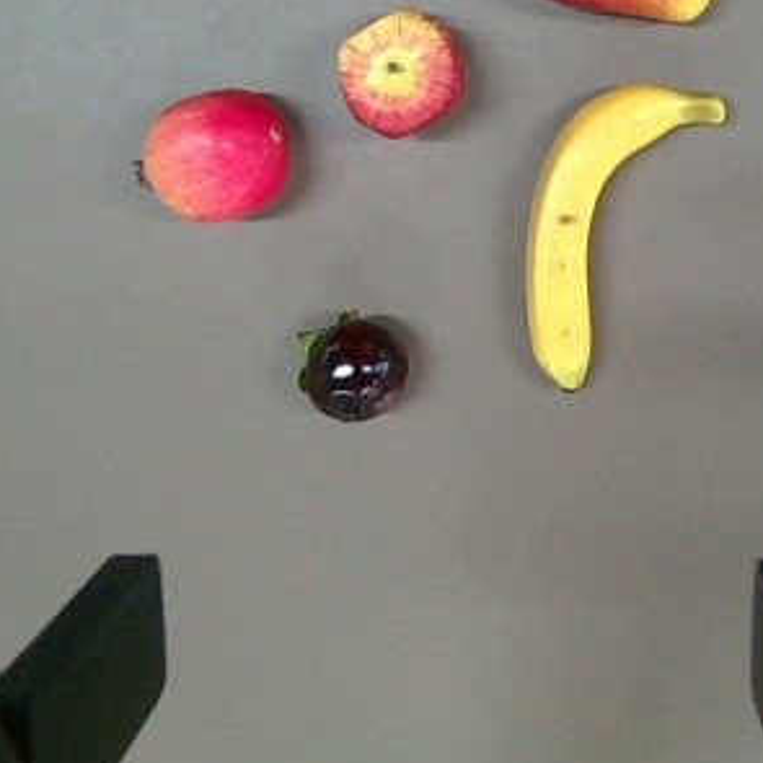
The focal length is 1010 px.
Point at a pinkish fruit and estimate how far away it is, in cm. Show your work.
Position in the image: (399, 65)
Edge pixels: (348, 99), (456, 45)
Size in pixels = √((456 - 348)² + (99 - 45)²) = 121 px
True size ≈ 6.5 cm
Distance = focal length · true size / size in pixels = 1010 · 6.5 / 121 = 54.3 cm
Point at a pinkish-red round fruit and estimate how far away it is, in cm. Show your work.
Position in the image: (215, 151)
Edge pixels: (143, 155), (288, 155)
Size in pixels = 288 - 143 = 145 px
True size ≈ 7.7 cm
Distance = focal length · true size / size in pixels = 1010 · 7.7 / 145 = 53.6 cm
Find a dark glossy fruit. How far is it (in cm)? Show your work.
Position in the image: (353, 371)
Edge pixels: (353, 314), (353, 420)
Size in pixels = 420 - 314 = 106 px
True size ≈ 6.1 cm
Distance = focal length · true size / size in pixels = 1010 · 6.1 / 106 = 58.1 cm
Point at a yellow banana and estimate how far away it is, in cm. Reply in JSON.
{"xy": [629, 117], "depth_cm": 56.3}
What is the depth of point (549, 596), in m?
0.641
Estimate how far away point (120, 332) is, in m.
0.625
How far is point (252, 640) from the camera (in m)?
0.653
